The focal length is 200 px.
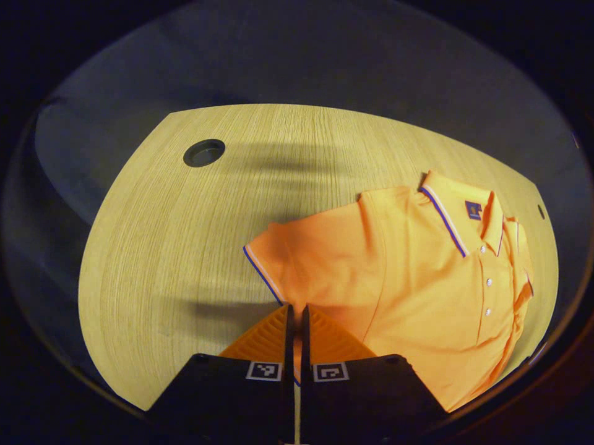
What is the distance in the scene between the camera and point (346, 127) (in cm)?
25.0

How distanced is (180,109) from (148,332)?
1.268 ft

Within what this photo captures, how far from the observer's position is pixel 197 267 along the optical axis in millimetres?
150

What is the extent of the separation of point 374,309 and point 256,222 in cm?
13.3

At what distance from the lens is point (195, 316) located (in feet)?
0.433

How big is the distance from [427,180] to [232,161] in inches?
9.32

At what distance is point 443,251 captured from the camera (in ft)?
0.550

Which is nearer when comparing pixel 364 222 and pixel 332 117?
pixel 364 222

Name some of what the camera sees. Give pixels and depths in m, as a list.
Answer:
- wooden table (167, 247): 0.156 m
- orange polo shirt (434, 284): 0.150 m

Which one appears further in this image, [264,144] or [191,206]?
[264,144]

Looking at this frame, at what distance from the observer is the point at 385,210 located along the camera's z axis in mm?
185

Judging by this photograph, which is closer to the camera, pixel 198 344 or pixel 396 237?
pixel 198 344

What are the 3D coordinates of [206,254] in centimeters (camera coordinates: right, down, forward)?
(-7.8, 3.1, 15.6)

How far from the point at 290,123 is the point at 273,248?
0.194m

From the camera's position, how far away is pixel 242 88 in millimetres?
234

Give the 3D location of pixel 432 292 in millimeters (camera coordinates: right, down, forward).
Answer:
(130, 75, 146)

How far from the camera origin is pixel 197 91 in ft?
0.739

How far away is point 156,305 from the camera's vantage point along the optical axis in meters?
0.131
